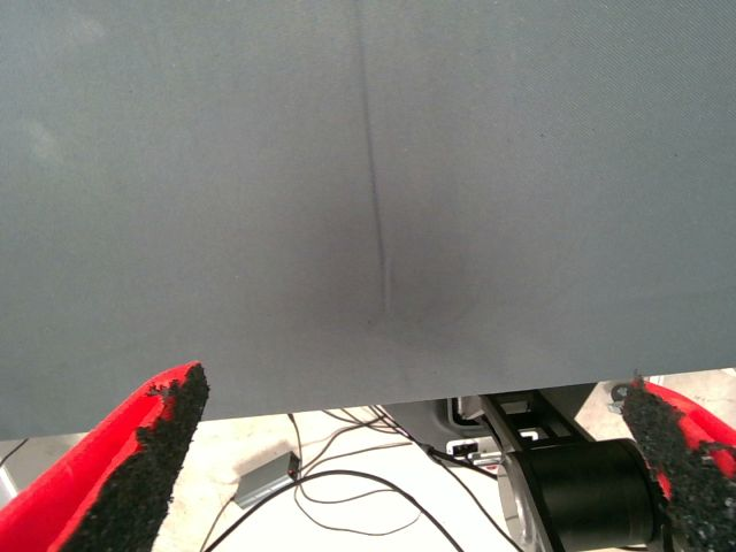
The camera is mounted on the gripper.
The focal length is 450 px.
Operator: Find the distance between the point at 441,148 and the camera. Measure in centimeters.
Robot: 24.8 cm
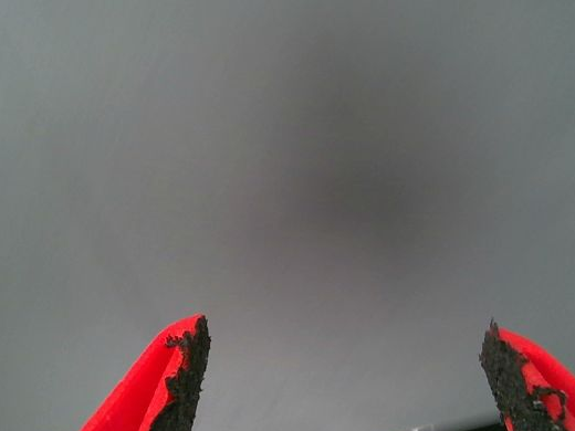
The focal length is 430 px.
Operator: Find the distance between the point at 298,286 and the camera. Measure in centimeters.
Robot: 26.2 cm
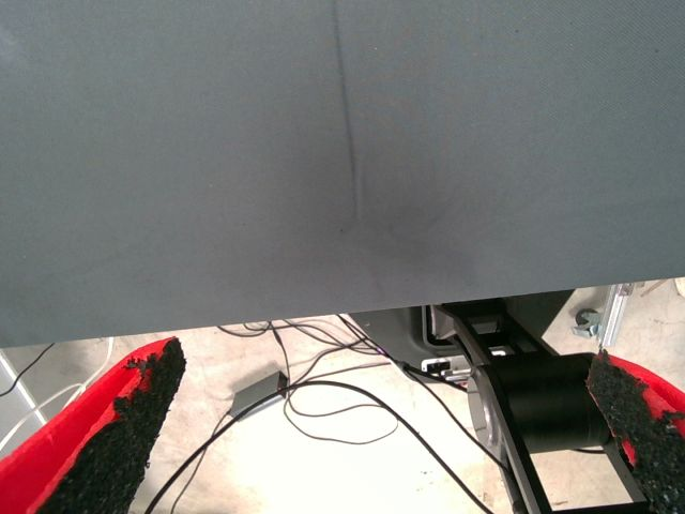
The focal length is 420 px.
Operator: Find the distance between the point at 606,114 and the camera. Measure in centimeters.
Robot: 24.2 cm
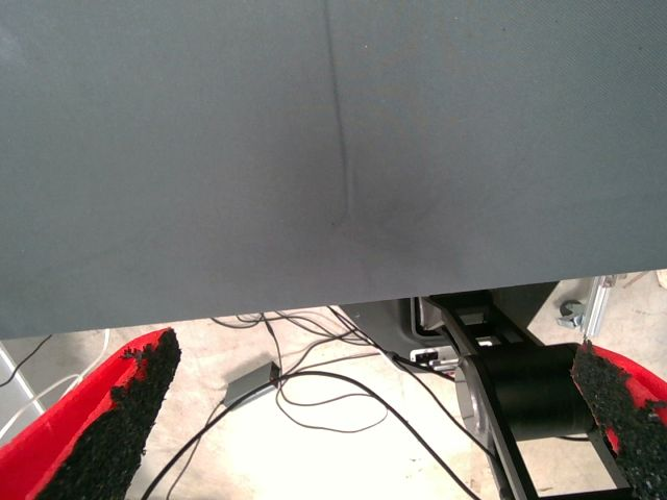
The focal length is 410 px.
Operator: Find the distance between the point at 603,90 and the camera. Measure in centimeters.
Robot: 23.8 cm
